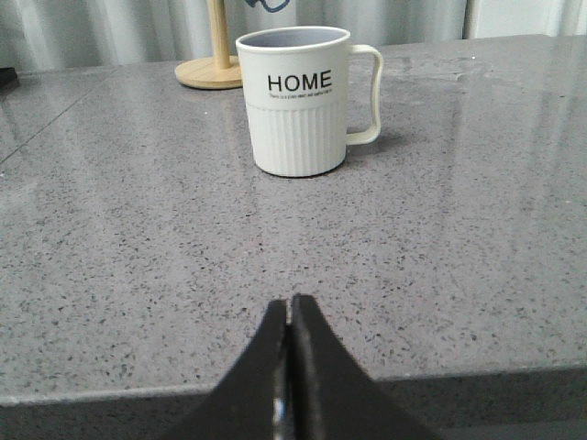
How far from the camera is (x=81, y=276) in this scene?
0.843 feet

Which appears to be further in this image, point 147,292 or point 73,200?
point 73,200

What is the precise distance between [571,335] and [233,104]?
0.40 m

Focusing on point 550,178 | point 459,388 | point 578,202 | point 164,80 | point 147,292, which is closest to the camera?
point 459,388

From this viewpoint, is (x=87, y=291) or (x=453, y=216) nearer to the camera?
(x=87, y=291)

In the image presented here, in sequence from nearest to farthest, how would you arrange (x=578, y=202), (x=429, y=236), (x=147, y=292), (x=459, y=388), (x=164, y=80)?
(x=459, y=388), (x=147, y=292), (x=429, y=236), (x=578, y=202), (x=164, y=80)

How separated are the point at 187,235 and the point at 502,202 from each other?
20.5 cm

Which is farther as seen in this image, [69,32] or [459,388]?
[69,32]

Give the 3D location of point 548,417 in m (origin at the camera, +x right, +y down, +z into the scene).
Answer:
(0.112, 0.090, 0.198)

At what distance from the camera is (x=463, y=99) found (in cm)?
47.7

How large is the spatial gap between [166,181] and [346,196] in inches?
5.61

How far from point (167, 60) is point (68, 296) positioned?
588mm

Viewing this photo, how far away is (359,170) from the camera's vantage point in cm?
35.1

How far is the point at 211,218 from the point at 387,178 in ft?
0.44

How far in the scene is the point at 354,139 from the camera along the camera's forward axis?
1.206 feet

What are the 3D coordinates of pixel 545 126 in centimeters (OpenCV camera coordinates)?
(22.4, -7.3, 40.1)

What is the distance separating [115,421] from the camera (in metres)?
0.19

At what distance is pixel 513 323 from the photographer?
20.8cm

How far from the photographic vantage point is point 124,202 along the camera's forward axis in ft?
1.08

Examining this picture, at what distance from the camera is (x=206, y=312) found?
22.6 cm

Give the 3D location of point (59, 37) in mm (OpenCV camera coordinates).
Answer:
(-360, -268, 710)

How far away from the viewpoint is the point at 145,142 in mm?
427

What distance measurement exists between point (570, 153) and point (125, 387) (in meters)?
0.35
